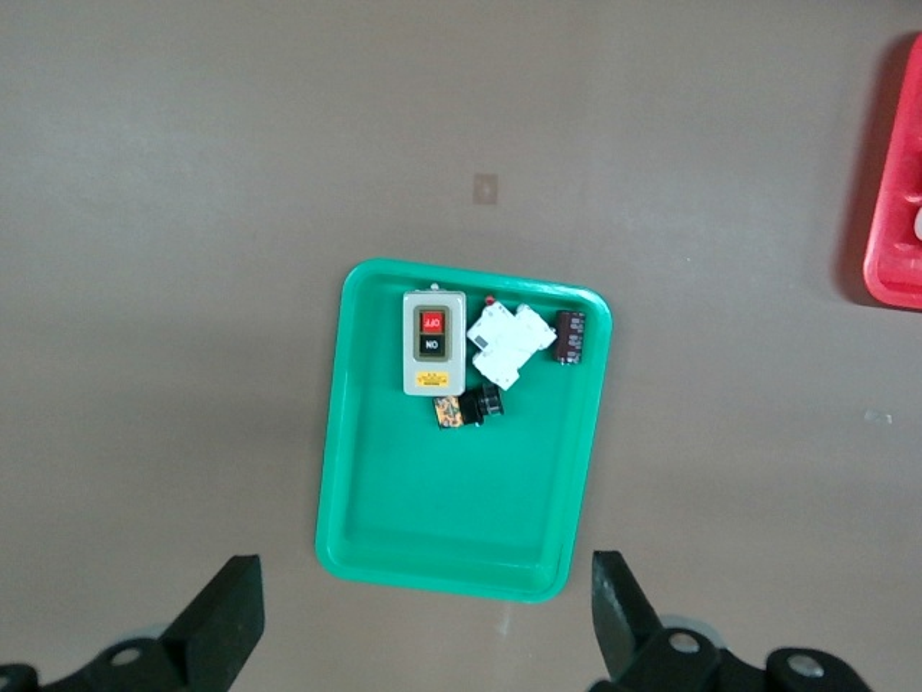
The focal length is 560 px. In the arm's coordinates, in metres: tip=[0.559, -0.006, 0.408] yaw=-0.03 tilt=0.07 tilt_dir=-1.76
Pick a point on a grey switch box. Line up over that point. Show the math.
Grey switch box: at (434, 345)
Where the gripper would land: (458, 359)
Error right in the picture ≈ -0.022 m
Error up in the picture ≈ 0.013 m
Picture right, in the arm's axes = (cos(yaw), sin(yaw)) = (cos(-0.03), sin(-0.03)) = (1.000, -0.030)
Picture up, in the arm's axes = (-sin(yaw), cos(yaw)) = (0.030, 1.000)
Move = error right * picture right + error up * picture up = -0.022 * (1.000, -0.030) + 0.013 * (0.030, 1.000) = (-0.022, 0.014) m
New position = tip + move = (0.559, -0.006) + (-0.022, 0.014) = (0.537, 0.008) m
Length of the move = sqrt((-0.022)^2 + 0.014^2) = 0.026 m
Lined up before the move (within 0.02 m)? 0.026 >= 0.02, so no
